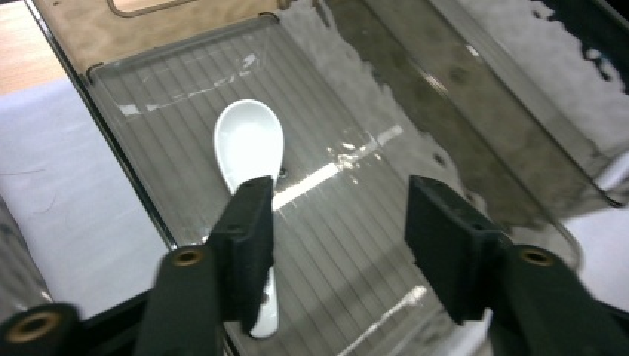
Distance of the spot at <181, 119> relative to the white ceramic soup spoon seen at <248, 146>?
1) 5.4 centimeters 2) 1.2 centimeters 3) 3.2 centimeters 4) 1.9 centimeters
1)
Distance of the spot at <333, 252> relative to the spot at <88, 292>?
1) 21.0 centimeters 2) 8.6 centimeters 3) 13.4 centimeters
3)
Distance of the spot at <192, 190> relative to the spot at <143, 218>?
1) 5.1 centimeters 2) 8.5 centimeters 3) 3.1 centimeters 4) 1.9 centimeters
3)
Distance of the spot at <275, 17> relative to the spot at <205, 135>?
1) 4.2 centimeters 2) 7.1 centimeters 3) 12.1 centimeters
3)
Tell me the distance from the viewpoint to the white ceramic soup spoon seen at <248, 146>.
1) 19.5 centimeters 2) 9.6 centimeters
1)
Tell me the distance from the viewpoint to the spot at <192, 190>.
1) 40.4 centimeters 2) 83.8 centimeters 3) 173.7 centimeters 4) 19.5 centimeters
4)
